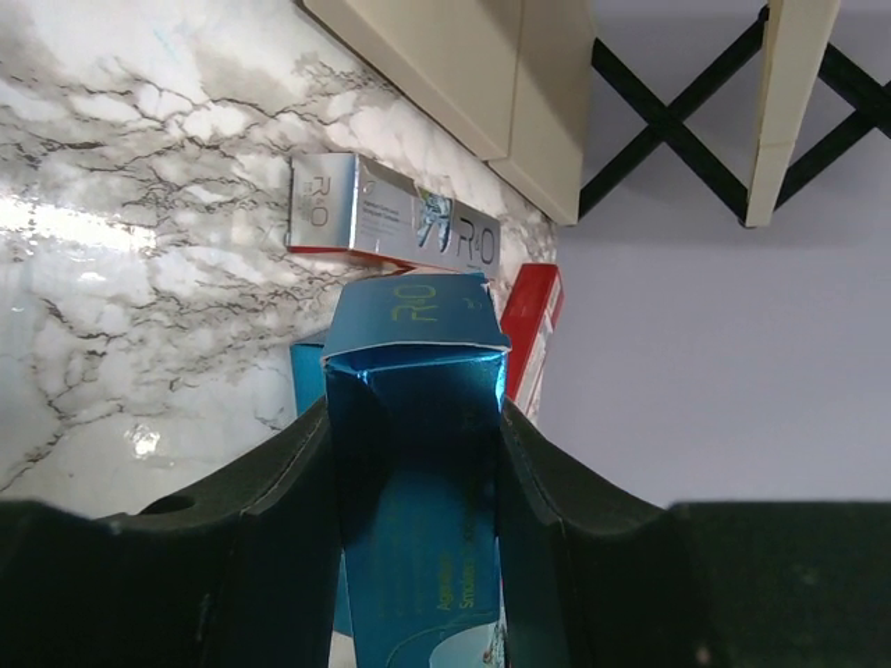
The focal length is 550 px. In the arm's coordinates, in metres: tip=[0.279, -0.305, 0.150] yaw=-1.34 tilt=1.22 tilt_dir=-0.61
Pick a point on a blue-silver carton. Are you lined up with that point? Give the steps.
Blue-silver carton: pixel (415, 347)
Spot straight below the gripper: (117, 360)
Gap right in the image ≈ -0.025 m (measured parallel to the ground, though from here the point appears right of the landing spot)
Gap up in the image ≈ 0.023 m
Image right, in the arm's axes = (cos(yaw), sin(yaw)) = (cos(-1.34), sin(-1.34)) = (0.229, -0.973)
Image up, in the arm's axes = (-sin(yaw), cos(yaw)) = (0.973, 0.229)
Move = gap right × image right + gap up × image up = -0.025 × (0.229, -0.973) + 0.023 × (0.973, 0.229) = (0.017, 0.030) m
New position = tip + move = (0.279, -0.305) + (0.017, 0.030) = (0.296, -0.275) m
Distance to move = √(0.017² + 0.030²) = 0.034 m
Lined up (within 0.02 m)? 0.034 ≥ 0.02, so no
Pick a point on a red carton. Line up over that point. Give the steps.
Red carton: pixel (533, 306)
Spot straight below the gripper: (117, 360)
Gap right in the image ≈ 0.405 m
Gap up in the image ≈ -0.028 m (measured parallel to the ground, though from here the point appears above the landing spot)
Image right, in the arm's axes = (cos(yaw), sin(yaw)) = (cos(-1.34), sin(-1.34)) = (0.229, -0.973)
Image up, in the arm's axes = (-sin(yaw), cos(yaw)) = (0.973, 0.229)
Move = gap right × image right + gap up × image up = 0.405 × (0.229, -0.973) + (-0.028) × (0.973, 0.229) = (0.066, -0.400) m
New position = tip + move = (0.279, -0.305) + (0.066, -0.400) = (0.345, -0.705) m
Distance to move = √(0.066² + (-0.400)²) = 0.405 m
Lined up before moving (within 0.02 m)? 0.405 ≥ 0.02, so no
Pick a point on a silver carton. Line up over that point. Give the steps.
Silver carton: pixel (357, 208)
Spot straight below the gripper: (117, 360)
Gap right in the image ≈ 0.098 m
Gap up in the image ≈ 0.059 m
Image right, in the arm's axes = (cos(yaw), sin(yaw)) = (cos(-1.34), sin(-1.34)) = (0.229, -0.973)
Image up, in the arm's axes = (-sin(yaw), cos(yaw)) = (0.973, 0.229)
Move = gap right × image right + gap up × image up = 0.098 × (0.229, -0.973) + 0.059 × (0.973, 0.229) = (0.080, -0.082) m
New position = tip + move = (0.279, -0.305) + (0.080, -0.082) = (0.359, -0.387) m
Distance to move = √(0.080² + (-0.082)²) = 0.115 m
Lined up before moving (within 0.02 m)? 0.115 ≥ 0.02, so no
